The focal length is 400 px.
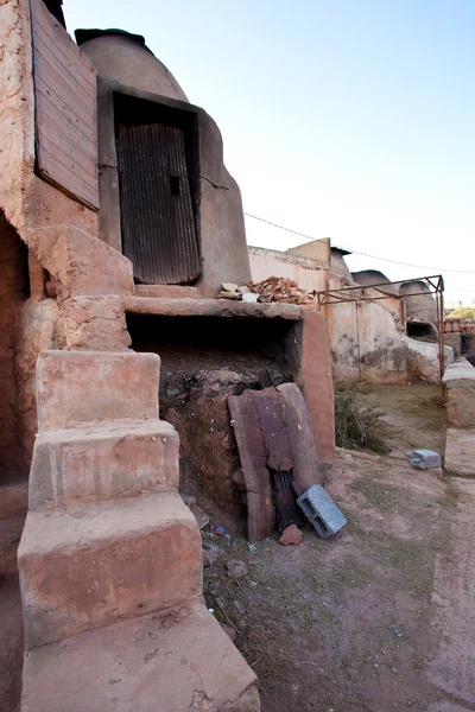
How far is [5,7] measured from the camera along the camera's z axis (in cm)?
302

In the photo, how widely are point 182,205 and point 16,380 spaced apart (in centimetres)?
304

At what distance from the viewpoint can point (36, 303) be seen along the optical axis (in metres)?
2.74

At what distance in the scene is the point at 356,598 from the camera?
83.0 inches

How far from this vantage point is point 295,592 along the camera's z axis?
83.6 inches

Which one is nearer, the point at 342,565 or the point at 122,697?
the point at 122,697

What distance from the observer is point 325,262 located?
1580cm

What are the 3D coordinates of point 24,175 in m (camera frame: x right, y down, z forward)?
(-1.56, -1.32, 2.91)

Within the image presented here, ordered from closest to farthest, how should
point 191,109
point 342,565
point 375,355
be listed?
point 342,565, point 191,109, point 375,355

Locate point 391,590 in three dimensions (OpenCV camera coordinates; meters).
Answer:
(0.84, 1.28, 2.18)

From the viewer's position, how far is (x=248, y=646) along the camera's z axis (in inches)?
69.7

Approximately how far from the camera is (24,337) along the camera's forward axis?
283 cm

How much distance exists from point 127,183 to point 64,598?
4547mm

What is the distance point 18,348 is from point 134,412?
1.59 m

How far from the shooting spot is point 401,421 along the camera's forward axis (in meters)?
6.73

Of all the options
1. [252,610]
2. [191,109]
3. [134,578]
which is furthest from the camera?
[191,109]

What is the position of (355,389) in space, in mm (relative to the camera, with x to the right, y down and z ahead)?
(2877, 824, 9703)

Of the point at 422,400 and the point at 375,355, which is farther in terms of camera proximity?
the point at 375,355

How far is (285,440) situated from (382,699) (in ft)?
5.10

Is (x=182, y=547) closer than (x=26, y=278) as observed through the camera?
Yes

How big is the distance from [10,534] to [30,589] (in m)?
1.71

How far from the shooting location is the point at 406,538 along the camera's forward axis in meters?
2.67

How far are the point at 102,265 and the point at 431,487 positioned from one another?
3220mm
